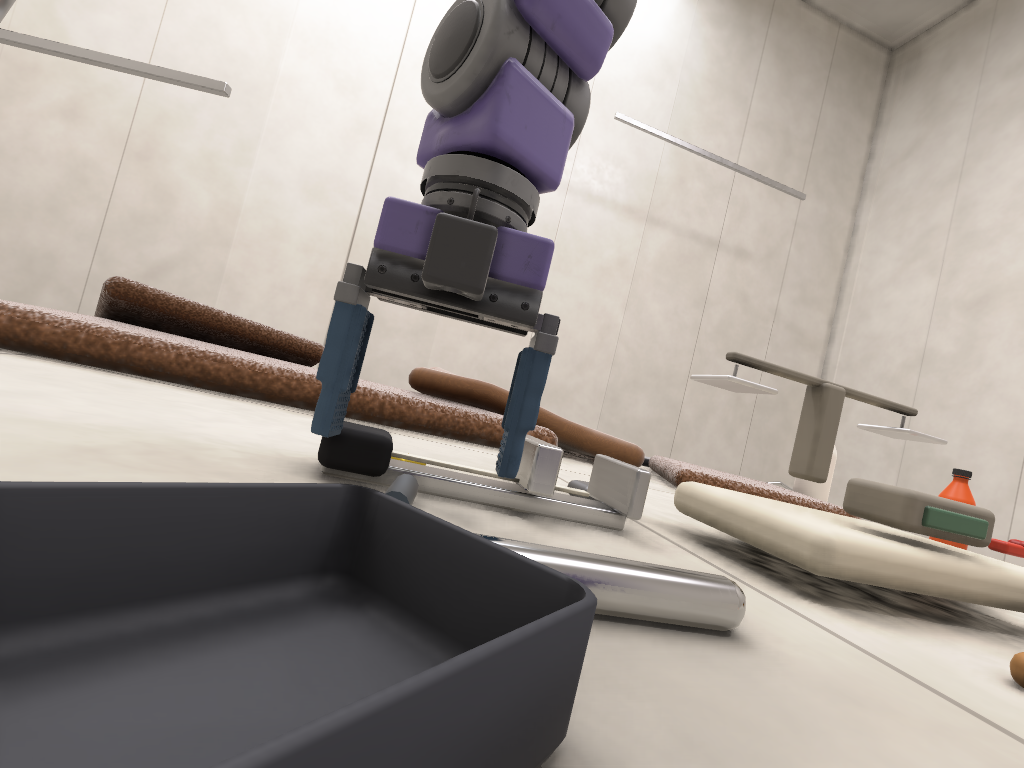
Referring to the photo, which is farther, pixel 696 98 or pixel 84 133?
pixel 696 98

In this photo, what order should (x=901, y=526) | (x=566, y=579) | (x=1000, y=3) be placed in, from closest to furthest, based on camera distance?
(x=566, y=579), (x=901, y=526), (x=1000, y=3)

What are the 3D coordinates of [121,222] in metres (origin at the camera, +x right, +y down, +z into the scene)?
(-1.708, -0.707, 2.182)

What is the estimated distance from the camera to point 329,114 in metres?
2.398

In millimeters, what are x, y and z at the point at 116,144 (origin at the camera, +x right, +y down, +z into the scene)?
(-1721, -1042, 2171)

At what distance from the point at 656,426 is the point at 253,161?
248.1cm

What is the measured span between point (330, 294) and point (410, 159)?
79.0 cm

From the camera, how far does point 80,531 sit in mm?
103

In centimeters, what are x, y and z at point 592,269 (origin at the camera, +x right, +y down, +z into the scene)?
(44.8, -63.8, 277.7)

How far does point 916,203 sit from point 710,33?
1556 mm

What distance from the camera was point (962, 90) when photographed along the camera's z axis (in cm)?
279.3

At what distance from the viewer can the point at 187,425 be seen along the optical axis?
370 millimetres

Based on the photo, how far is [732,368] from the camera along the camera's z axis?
3036mm

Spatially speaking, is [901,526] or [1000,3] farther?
[1000,3]

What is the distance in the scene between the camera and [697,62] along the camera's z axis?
2926 mm

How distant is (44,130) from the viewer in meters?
2.102

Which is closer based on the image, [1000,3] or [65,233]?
[65,233]

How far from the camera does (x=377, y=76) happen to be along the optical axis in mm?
2452

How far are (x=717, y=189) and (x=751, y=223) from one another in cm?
30.6

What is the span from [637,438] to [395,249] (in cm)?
275.1

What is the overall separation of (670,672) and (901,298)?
3.485 metres

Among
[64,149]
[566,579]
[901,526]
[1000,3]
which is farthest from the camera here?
[1000,3]

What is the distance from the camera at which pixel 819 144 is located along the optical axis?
3.173m
